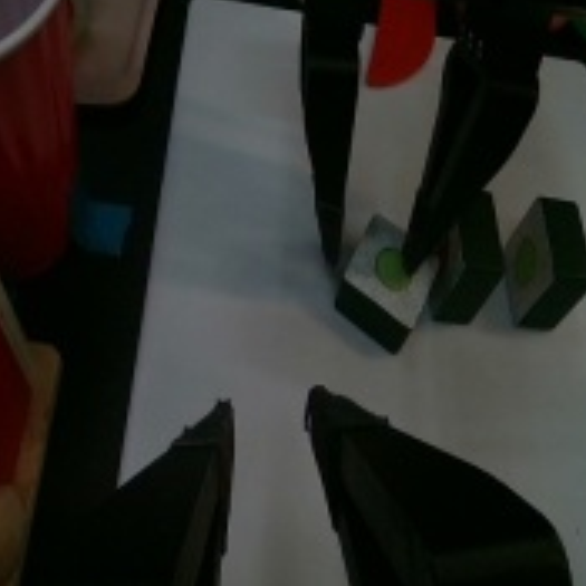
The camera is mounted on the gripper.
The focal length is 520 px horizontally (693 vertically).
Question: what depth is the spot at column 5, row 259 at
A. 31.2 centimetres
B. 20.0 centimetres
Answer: B.

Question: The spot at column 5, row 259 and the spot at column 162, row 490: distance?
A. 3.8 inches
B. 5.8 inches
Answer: B.

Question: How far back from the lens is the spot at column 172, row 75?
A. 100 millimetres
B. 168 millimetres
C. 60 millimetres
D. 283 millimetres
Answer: D.

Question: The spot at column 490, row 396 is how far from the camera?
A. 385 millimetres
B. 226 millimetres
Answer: B.

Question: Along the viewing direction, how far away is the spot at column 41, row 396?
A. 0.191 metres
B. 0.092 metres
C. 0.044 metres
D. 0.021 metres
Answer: A.

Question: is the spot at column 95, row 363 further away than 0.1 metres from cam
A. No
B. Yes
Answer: B.

